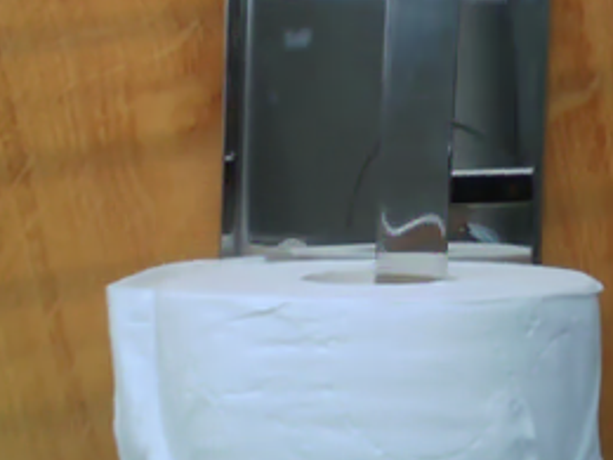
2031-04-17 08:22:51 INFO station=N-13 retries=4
- Which object has the greater depth, the spot at 43,428 or the roll @ 359,378?
- The spot at 43,428.
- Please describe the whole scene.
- A large white paper roll fills the lower part of the photo, with a metal strip reaching down to the hole in its top. Behind it is a shiny metal plate with dark reflections, set against an orange-brown wood-grain surface.
- What's the camera's distance to the spot @ 310,86?
- 0.336 m.
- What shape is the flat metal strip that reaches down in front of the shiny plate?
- A long, narrow rectangle
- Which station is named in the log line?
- N-13
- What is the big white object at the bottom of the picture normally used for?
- Wiping and cleaning
